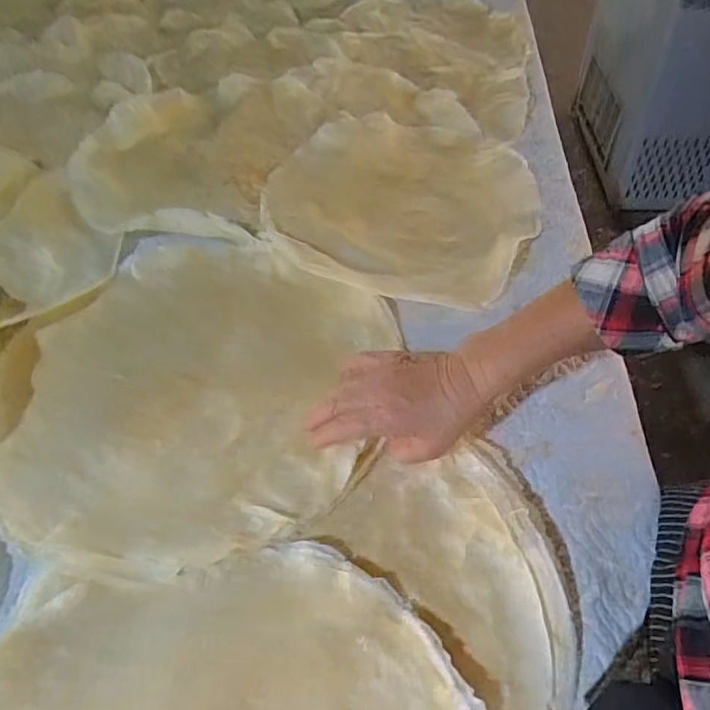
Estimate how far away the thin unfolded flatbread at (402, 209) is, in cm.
70.5
